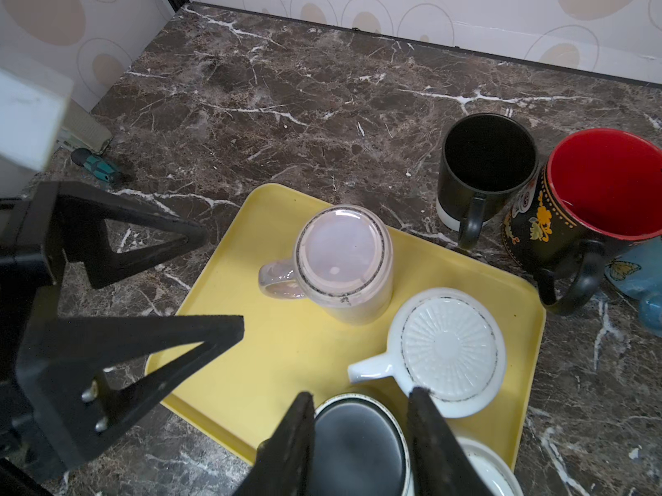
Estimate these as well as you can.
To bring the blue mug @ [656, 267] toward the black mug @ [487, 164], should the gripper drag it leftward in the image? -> yes
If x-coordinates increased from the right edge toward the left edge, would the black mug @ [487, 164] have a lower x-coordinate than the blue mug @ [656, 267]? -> no
